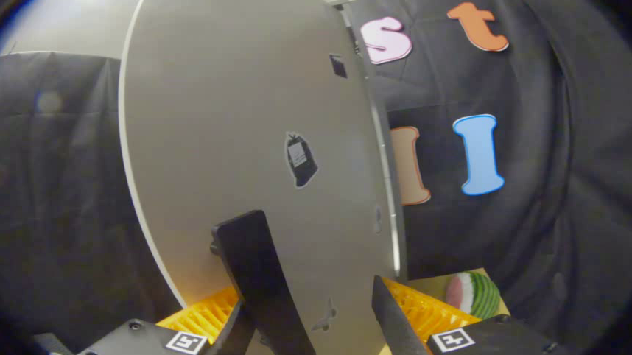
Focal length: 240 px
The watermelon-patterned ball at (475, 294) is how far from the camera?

46.8cm

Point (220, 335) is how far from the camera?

7.3cm

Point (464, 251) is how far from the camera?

73.5cm

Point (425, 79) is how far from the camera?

67.4cm

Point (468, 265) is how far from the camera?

73.3cm

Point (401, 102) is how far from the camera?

73.4cm

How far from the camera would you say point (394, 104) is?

74.9cm

